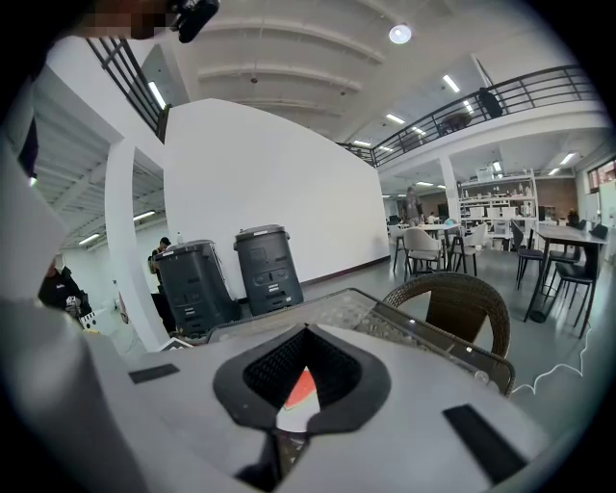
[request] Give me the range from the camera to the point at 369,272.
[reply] 2.42m
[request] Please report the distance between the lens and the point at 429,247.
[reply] 1.34m
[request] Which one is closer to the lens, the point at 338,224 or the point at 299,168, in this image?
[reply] the point at 299,168
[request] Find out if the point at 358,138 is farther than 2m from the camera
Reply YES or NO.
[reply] YES
